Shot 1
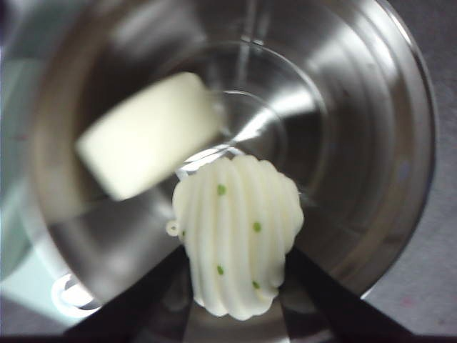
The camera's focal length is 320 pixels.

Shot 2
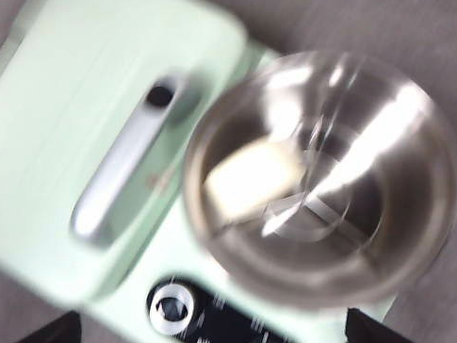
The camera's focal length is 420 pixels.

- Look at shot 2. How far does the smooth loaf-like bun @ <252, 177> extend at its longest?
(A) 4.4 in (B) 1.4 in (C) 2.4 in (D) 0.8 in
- (C) 2.4 in
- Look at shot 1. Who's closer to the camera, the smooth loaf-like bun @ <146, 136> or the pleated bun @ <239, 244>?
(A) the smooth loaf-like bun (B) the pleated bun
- (B) the pleated bun
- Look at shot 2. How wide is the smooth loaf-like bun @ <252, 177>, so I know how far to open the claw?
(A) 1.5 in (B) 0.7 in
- (A) 1.5 in
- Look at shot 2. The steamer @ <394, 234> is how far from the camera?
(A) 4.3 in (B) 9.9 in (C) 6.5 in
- (B) 9.9 in
